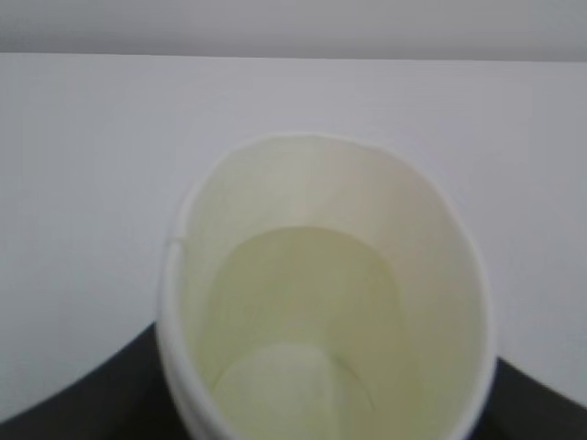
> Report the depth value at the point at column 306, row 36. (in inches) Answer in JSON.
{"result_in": 15.7}
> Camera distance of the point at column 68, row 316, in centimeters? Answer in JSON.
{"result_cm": 18.7}
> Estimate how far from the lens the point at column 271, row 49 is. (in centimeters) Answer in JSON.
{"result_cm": 40.4}
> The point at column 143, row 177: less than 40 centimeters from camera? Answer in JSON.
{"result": true}
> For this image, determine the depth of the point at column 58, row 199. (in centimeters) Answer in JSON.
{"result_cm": 23.9}
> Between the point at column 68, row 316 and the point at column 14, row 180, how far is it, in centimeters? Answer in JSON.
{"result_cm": 10.4}
